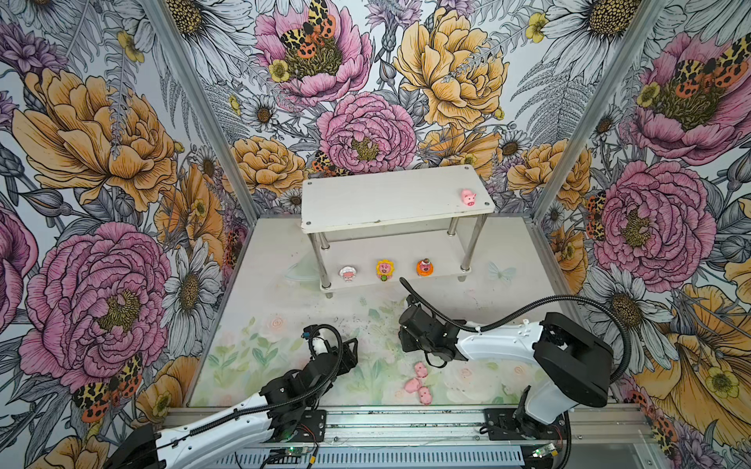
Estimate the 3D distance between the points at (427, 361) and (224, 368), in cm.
57.2
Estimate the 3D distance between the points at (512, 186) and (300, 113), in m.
0.822
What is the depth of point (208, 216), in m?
0.946
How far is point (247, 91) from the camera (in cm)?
87.7
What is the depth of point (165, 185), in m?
0.757
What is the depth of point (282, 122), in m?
0.958
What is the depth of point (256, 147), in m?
1.022
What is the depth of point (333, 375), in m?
0.629
